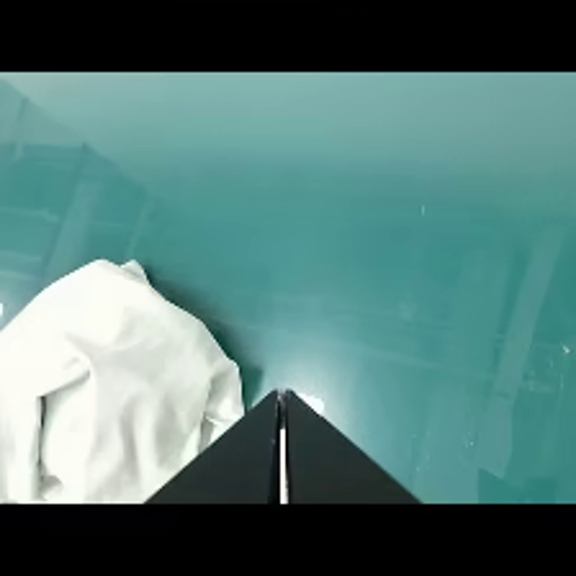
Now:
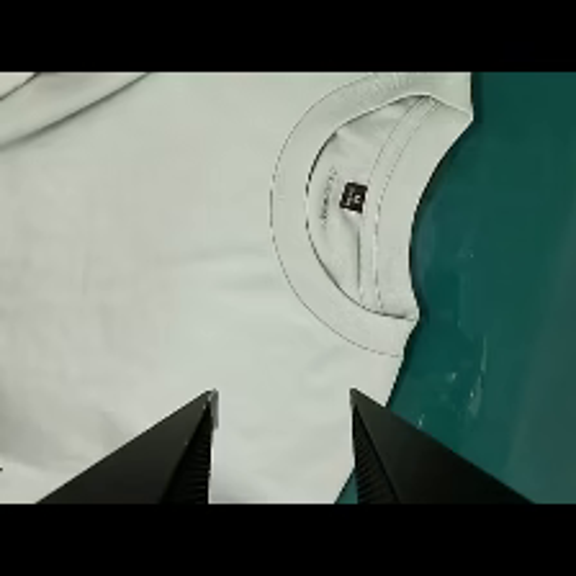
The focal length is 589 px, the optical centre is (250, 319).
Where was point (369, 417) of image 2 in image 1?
on the gripper
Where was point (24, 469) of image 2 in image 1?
out of view
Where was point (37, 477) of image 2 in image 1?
out of view
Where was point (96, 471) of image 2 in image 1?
on the gripper
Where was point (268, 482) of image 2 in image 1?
out of view
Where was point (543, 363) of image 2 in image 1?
out of view
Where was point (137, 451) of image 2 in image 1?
on the gripper
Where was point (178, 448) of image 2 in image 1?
on the gripper
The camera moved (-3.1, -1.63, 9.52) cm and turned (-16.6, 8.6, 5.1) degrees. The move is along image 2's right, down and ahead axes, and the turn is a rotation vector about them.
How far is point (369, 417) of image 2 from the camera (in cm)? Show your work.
Match in image 1: it moves with the camera, so can't triangulate
Depth by eye ≈ 15.2 cm
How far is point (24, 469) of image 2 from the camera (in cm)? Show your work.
Match in image 1: out of view, so can't triangulate
Depth by eye ≈ 47.0 cm
